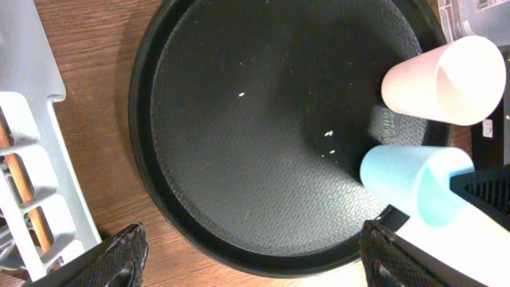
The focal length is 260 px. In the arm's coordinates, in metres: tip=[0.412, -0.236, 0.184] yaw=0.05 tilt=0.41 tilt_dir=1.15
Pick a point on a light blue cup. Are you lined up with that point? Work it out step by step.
Light blue cup: pixel (406, 172)
Spot straight below the gripper: (220, 159)
Offset right in the picture ~ 0.163 m
Offset up in the picture ~ -0.003 m
Picture right, in the arm's axes = (cos(yaw), sin(yaw)) = (cos(0.05), sin(0.05)) = (0.999, 0.050)
Picture up, in the arm's axes = (-sin(yaw), cos(yaw)) = (-0.050, 0.999)
Move = offset right * picture right + offset up * picture up = 0.163 * (0.999, 0.050) + (-0.003) * (-0.050, 0.999) = (0.163, 0.005) m
Target = tip + move = (0.412, -0.236) + (0.163, 0.005) = (0.575, -0.231) m
Distance to move = sqrt(0.163**2 + 0.005**2) = 0.163 m
Lined up (within 0.02 m)? 0.163 >= 0.02, so no
